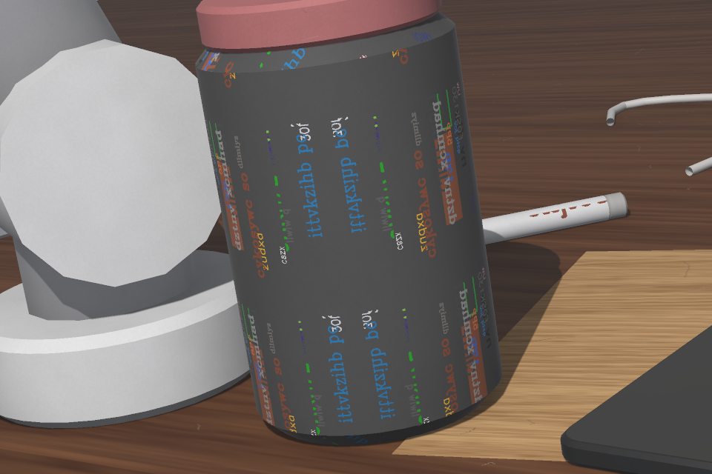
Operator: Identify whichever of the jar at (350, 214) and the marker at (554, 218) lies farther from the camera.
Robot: marker
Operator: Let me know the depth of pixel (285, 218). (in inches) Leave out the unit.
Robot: 21.0
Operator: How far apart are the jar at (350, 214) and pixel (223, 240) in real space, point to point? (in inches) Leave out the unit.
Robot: 12.6
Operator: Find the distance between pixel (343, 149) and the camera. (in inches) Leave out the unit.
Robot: 20.6
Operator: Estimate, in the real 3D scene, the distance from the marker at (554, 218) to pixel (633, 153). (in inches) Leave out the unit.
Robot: 5.6
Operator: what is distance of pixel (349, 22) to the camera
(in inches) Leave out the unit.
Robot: 20.3
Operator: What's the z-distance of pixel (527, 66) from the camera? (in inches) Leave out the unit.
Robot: 46.5
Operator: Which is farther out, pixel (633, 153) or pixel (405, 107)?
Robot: pixel (633, 153)
